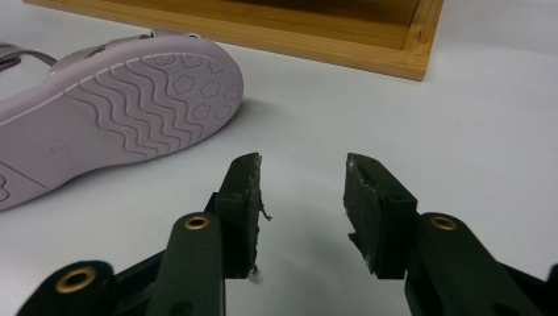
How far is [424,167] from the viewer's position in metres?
0.16

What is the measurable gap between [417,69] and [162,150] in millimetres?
180

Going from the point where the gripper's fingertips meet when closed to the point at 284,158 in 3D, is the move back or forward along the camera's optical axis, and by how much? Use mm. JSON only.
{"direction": "forward", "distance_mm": 60}

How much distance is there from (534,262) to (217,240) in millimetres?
144

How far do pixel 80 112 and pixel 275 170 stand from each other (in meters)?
0.10

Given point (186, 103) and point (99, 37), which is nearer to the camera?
point (186, 103)

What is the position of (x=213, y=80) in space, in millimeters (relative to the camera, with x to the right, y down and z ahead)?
(-35, -42, 156)

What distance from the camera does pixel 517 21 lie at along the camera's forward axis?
0.24 m

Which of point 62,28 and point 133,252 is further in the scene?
point 62,28

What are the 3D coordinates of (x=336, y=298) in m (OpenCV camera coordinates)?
(0.025, 0.061, 0.124)

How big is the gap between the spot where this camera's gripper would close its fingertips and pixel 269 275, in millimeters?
53

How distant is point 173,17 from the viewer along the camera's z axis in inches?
10.95

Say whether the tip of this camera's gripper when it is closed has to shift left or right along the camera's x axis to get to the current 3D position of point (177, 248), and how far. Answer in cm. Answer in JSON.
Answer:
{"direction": "left", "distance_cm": 3.1}

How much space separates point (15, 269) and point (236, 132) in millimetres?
135

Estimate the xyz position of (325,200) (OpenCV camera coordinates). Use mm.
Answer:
(25, 23, 153)

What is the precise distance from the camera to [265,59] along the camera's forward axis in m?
0.24

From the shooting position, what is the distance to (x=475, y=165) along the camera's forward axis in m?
0.16

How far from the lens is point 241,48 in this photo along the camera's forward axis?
0.25m

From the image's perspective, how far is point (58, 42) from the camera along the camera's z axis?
28.3cm

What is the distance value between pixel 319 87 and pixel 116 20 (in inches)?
9.38

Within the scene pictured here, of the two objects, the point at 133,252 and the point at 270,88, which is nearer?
the point at 133,252

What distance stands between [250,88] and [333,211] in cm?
11.5

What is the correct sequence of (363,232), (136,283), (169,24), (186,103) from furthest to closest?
1. (169,24)
2. (186,103)
3. (363,232)
4. (136,283)

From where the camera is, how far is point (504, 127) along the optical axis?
17.4 centimetres

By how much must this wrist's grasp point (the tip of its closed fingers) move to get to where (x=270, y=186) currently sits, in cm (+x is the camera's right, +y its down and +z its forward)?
(-1.3, 0.9, 4.9)

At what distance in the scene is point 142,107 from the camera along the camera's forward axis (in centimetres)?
14.7

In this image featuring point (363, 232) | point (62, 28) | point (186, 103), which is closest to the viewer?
point (363, 232)
